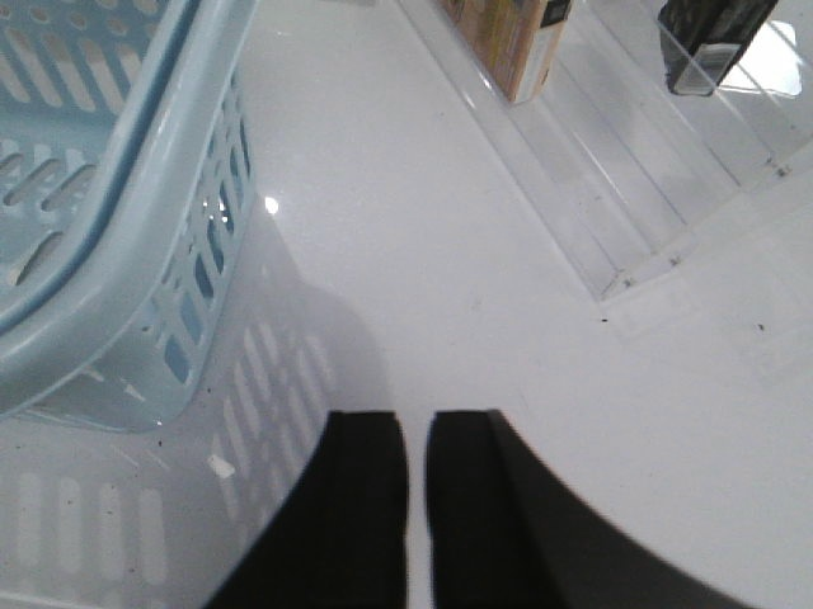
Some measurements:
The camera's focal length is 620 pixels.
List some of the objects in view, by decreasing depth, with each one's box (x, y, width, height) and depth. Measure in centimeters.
- clear acrylic tray: [400, 0, 413, 298], 39.6 cm
- small brown box: [441, 0, 129, 103], 36.8 cm
- light blue plastic basket: [0, 0, 258, 430], 15.5 cm

